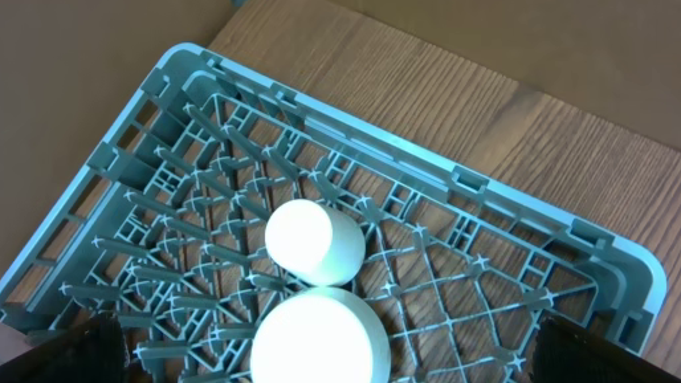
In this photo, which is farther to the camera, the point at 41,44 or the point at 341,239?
the point at 41,44

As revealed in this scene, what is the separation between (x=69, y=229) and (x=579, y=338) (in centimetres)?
48.7

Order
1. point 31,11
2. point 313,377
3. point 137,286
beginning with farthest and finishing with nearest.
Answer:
1. point 137,286
2. point 31,11
3. point 313,377

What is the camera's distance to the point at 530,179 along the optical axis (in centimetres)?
44.1

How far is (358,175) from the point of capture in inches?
18.38

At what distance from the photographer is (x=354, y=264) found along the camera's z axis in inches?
15.30

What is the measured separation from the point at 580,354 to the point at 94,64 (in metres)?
0.53

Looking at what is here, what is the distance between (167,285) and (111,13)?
30.4cm

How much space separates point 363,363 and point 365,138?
7.58 inches

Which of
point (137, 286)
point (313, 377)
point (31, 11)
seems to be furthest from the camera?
point (137, 286)

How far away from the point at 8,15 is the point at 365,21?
0.38 m

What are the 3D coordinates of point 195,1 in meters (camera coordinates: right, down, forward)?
(-0.187, -0.244, 0.540)

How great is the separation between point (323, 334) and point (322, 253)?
0.07m

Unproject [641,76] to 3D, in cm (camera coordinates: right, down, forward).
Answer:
(25.7, -9.9, 36.8)

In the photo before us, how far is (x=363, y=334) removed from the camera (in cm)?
34.0

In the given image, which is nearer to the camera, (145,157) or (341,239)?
(341,239)

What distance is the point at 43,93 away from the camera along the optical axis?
1.420 feet

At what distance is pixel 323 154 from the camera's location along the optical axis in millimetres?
478

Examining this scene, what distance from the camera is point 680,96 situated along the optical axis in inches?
14.25

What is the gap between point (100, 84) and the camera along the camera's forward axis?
48.3 cm

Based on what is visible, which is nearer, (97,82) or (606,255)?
(606,255)

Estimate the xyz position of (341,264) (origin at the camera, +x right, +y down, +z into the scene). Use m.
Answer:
(0.000, 0.062, 0.368)

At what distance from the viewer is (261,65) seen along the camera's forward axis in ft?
1.81
